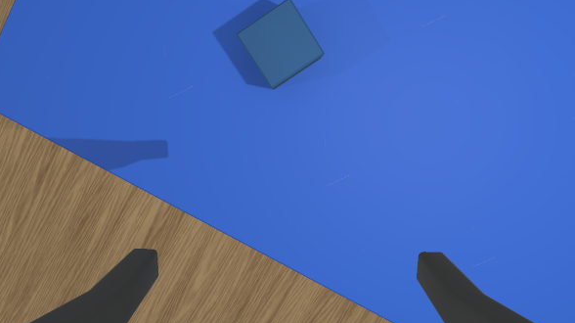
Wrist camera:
* **the block at column 281, row 44 camera distance (millimetres):** 323
* **the spot at column 464, row 196 depth (from camera) (millimetres):** 396
* **3D distance between the spot at column 474, row 24 and the block at column 281, row 44 (millimetres):** 189
* **the spot at column 218, row 306 or the spot at column 186, row 48 in front:** spot at column 186, row 48
* **the spot at column 474, row 24 z distance from camera (millimetres):** 369
* **distance camera to the spot at column 287, row 84 (millimetres):** 379
* **the spot at column 544, row 130 camera distance (millimetres):** 385
* **Distance (the spot at column 218, row 306, the spot at column 287, row 84) (millimetres):** 1091
